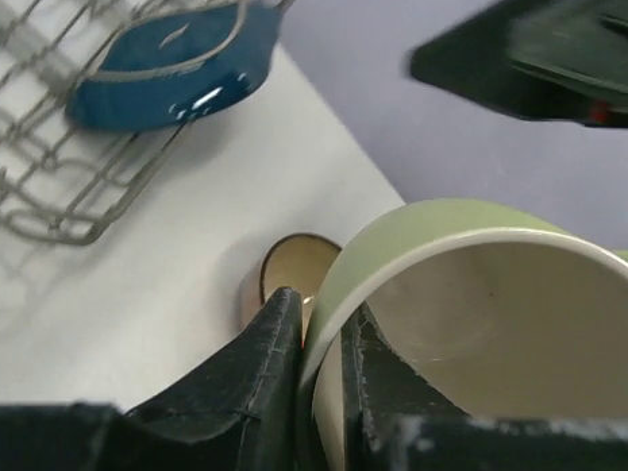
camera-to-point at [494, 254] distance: 166mm
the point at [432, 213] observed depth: 133mm
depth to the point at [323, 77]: 765mm
